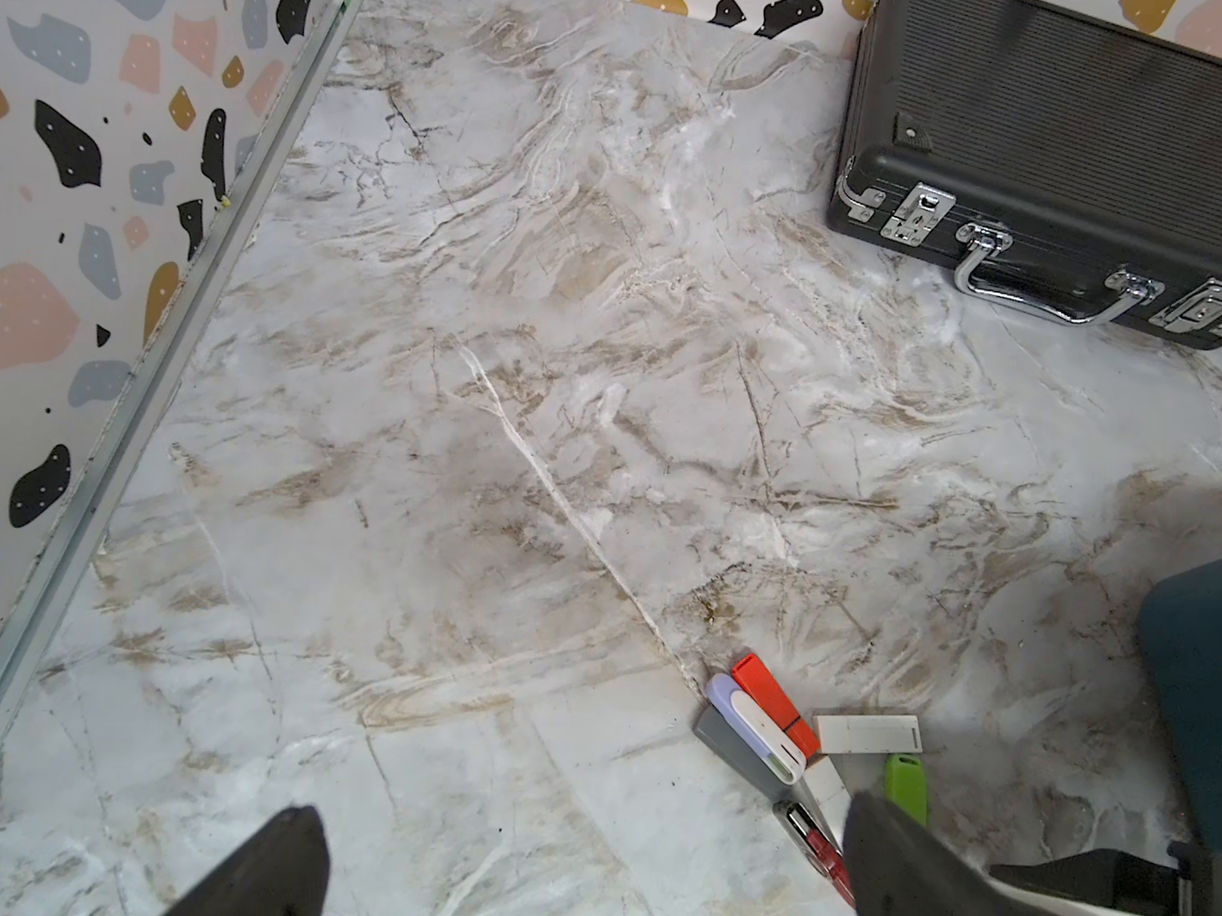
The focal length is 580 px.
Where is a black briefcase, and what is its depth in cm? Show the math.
Pixel: (1066, 156)
Edges: (1035, 314), (1128, 29)
Span in pixels = √((1128 - 1035)² + (314 - 29)²) = 300 px
Physical span ≈ 21.1 cm
Distance from the camera = focal length · physical span / span in pixels = 580 · 21.1 / 300 = 40.8 cm
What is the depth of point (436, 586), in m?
0.31
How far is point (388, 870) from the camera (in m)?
0.27
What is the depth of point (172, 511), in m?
0.31
